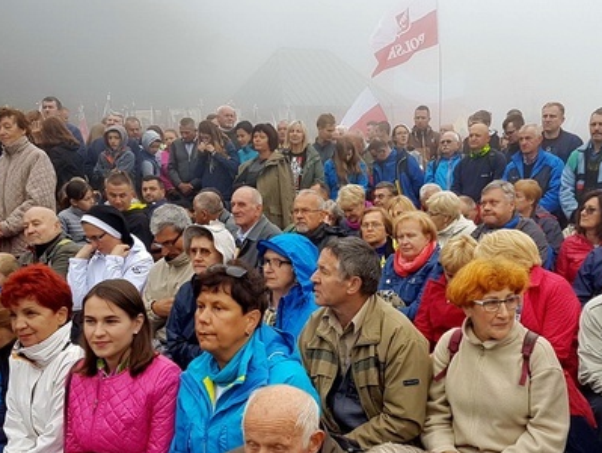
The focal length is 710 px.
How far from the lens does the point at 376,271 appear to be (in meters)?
4.00

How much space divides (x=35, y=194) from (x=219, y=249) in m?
2.51

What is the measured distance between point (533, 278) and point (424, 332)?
2.89ft

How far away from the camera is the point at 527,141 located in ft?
28.1

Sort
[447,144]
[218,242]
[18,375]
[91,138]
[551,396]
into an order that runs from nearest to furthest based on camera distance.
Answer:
[551,396] → [18,375] → [218,242] → [447,144] → [91,138]

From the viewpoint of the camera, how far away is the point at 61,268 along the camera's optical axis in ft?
20.6

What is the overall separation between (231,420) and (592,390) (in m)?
2.30

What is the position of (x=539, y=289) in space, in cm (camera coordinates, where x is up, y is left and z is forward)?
(-38, -147, 430)

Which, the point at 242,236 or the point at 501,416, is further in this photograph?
the point at 242,236

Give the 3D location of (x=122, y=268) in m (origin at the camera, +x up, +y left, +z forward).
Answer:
(-0.35, 1.48, 6.03)

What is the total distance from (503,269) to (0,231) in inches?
207

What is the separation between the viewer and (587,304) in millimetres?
4373

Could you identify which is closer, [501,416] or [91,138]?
[501,416]

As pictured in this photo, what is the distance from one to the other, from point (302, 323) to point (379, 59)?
927 cm

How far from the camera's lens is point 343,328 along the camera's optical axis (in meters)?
3.93

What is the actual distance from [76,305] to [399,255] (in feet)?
9.03

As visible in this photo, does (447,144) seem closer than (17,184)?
No

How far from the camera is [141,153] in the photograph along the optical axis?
497 inches

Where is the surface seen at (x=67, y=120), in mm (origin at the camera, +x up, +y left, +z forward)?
(1787, 3961, 12498)

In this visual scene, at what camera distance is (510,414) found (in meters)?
3.39

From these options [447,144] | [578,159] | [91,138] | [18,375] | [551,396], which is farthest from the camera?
[91,138]

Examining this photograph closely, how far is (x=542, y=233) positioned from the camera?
5943mm

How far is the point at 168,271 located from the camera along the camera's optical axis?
5866 mm
